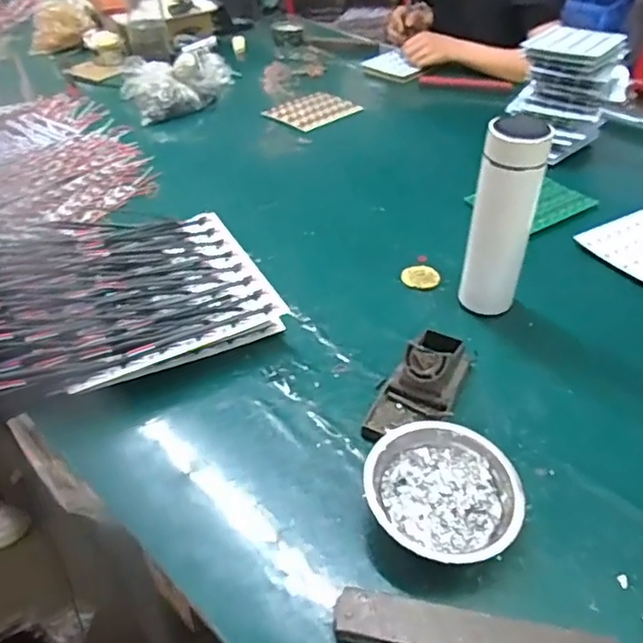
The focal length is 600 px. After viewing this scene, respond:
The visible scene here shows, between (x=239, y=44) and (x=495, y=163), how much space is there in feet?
3.66

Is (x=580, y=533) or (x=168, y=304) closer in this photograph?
(x=580, y=533)

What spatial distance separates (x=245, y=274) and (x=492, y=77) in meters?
0.90

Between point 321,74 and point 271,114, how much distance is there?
0.25 metres

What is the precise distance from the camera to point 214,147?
1153 mm

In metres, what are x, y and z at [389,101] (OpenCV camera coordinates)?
(0.149, -0.483, 1.328)

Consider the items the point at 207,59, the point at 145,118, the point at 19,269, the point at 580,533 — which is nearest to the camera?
the point at 580,533

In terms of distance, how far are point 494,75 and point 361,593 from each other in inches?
46.15

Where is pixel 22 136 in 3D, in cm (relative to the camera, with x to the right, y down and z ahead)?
(-46.8, -28.9, 94.3)

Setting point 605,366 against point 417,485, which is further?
point 605,366

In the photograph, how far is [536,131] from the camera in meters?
0.58

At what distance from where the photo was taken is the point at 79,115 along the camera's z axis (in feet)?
3.46

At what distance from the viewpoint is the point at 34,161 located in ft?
2.87

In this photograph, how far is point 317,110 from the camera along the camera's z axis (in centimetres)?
119.7

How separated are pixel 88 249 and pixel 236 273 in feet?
0.54

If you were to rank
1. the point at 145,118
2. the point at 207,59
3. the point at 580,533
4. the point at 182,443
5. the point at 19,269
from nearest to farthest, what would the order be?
the point at 580,533 < the point at 182,443 < the point at 19,269 < the point at 145,118 < the point at 207,59

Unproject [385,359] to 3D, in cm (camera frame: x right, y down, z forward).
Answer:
(7.1, 4.2, 67.3)

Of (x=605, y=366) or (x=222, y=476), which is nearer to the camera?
(x=222, y=476)

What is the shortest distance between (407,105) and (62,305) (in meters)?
0.96

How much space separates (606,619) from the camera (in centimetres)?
46.1

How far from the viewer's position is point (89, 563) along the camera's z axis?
1.00 meters

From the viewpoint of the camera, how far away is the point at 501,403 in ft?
2.06

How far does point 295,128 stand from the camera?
3.758 ft
